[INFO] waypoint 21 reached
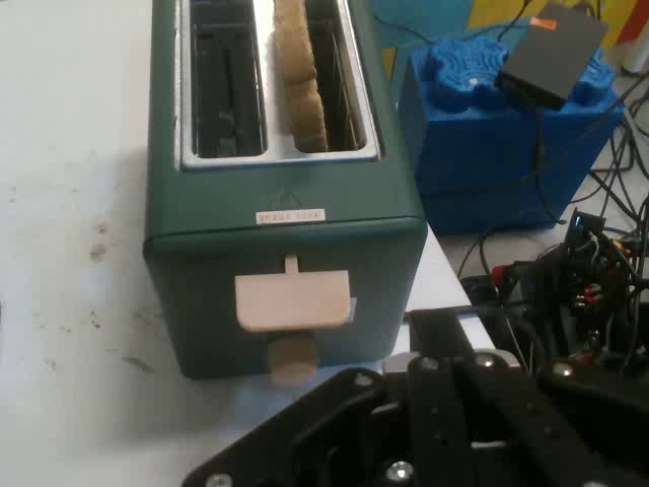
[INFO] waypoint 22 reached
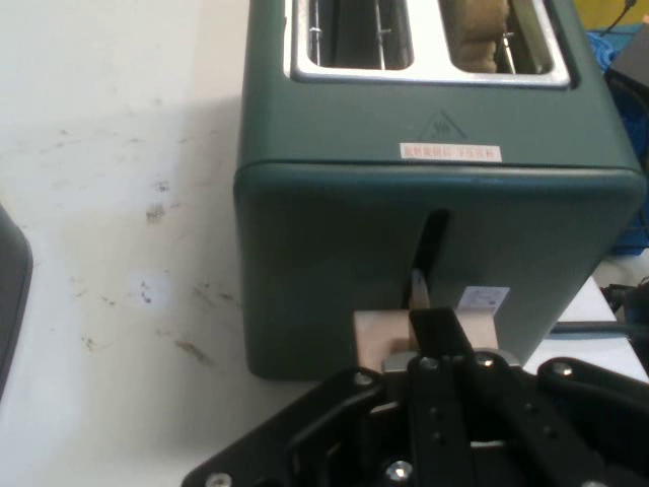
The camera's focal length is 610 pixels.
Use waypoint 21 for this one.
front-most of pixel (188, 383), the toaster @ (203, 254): The toaster @ (203, 254)
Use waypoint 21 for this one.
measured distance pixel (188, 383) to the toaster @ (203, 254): 6.0 inches
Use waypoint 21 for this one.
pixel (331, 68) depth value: 14.6 inches
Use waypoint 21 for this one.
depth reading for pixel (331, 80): 14.7 inches
